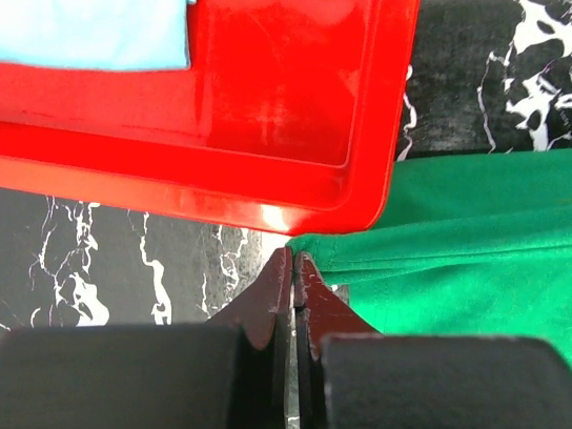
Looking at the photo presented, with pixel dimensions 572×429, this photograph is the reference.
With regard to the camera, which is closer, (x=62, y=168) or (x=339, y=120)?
(x=62, y=168)

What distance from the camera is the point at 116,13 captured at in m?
0.210

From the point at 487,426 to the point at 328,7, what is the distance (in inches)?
8.29

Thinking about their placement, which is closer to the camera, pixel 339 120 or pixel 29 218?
pixel 339 120

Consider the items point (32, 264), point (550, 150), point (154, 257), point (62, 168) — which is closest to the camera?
point (62, 168)

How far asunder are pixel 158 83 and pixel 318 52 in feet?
0.298

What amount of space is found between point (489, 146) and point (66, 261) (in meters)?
0.267

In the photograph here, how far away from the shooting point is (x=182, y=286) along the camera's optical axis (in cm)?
25.9

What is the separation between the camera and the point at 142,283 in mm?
266

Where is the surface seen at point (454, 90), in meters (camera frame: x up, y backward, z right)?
(0.062, -0.202, 0.085)

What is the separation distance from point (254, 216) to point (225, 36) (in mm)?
116

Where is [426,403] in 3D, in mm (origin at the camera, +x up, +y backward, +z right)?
(-14, -31, 11)

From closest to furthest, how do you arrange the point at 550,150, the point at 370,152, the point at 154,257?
the point at 370,152
the point at 550,150
the point at 154,257

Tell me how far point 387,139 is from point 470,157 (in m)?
0.086

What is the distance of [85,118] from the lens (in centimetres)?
24.3

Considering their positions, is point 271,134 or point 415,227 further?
point 271,134

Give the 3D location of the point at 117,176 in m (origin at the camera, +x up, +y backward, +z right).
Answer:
(0.015, -0.162, -0.066)

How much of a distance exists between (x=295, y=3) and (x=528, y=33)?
11.4cm

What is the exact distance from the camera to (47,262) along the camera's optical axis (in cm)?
27.9

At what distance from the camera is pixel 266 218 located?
0.499 ft

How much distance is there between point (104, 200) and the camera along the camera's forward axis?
166 millimetres

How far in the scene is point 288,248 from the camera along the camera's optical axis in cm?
15.2

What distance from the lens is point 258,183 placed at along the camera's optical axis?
17.2cm
